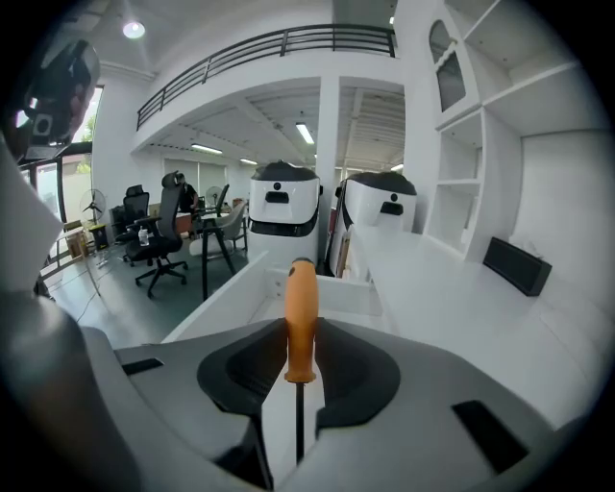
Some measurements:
Q: Estimate, in the real 3D scene, the distance from the orange-handled screwdriver at pixel 300,294 to pixel 334,240. Give it in m. Roughly is fine.
A: 1.2 metres
Q: Looking at this photo, what's the depth of the orange-handled screwdriver at pixel 300,294 in m? Roughly is fine.
A: 0.1 metres
Q: Where along the depth axis is pixel 173,240, counting from the camera in m? Roughly is fine.
A: 1.2 metres
Q: what's the real distance pixel 173,240 to pixel 395,126
Give it in m. Roughly is fine.
A: 4.0 metres
Q: dist pixel 360,263 to pixel 233,196 in m? Roughly is fine.
A: 6.1 metres
Q: How far off is pixel 334,240 from whoever took this picture in m? Roughly is fine.
A: 1.3 metres
Q: How far into the scene is pixel 395,126, counting from the camera in m? Roughly is fine.
A: 2.1 metres
Q: how far away is pixel 335,219 from the camera in this shot
Give it in m. Roughly is fine.
A: 1.3 metres
